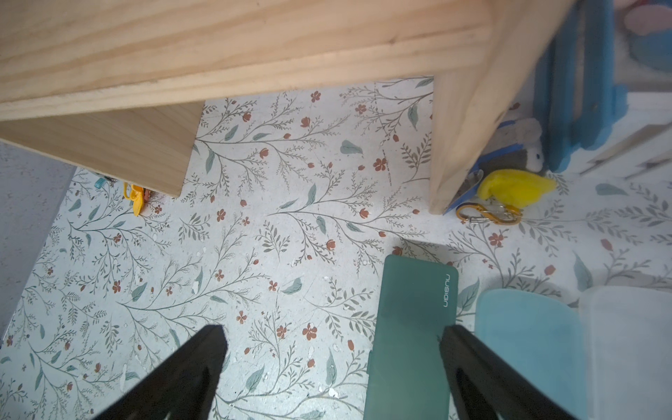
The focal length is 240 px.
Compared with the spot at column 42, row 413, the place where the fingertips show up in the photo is higher.
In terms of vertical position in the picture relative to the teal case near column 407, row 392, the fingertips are further up.
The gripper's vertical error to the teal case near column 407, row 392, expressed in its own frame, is 14 cm down.
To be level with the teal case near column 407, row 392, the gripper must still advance 5 cm.
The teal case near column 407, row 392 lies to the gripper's right.
